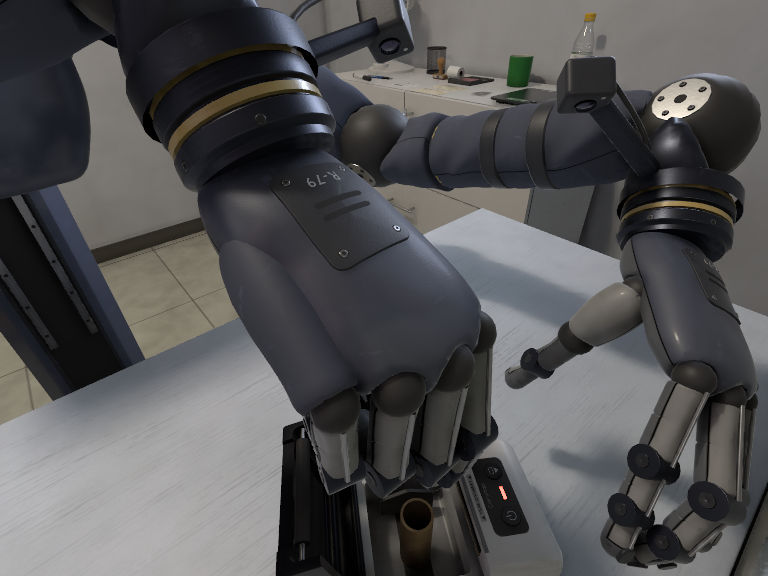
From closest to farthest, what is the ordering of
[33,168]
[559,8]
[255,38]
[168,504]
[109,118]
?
[255,38] → [168,504] → [33,168] → [559,8] → [109,118]

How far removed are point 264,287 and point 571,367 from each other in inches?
14.88

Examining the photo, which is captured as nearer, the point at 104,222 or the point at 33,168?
the point at 33,168

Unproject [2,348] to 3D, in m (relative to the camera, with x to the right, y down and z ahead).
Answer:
(-1.466, 0.233, 1.549)

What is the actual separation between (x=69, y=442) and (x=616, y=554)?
1.365ft

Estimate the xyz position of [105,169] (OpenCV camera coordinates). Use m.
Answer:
(-1.315, -0.560, 1.903)

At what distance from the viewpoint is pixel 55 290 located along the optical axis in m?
0.65

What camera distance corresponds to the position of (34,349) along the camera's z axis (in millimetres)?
665

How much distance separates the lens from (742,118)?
0.24m

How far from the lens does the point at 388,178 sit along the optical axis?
0.46 meters

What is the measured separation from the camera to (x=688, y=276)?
0.21 metres

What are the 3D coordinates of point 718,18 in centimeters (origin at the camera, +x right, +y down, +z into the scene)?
(89.5, -72.1, 107.8)

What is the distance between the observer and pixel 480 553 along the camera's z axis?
23.6cm

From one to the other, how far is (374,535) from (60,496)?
0.25 meters

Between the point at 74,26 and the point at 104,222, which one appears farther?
the point at 104,222

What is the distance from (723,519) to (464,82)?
5.140 feet

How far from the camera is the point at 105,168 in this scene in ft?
6.24

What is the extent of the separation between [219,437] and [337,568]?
0.549 feet

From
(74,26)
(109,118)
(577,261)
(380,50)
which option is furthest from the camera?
(109,118)

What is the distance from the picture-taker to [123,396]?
0.39 meters

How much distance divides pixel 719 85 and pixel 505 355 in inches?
10.89

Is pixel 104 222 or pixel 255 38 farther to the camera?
pixel 104 222

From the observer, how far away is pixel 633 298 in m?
0.22
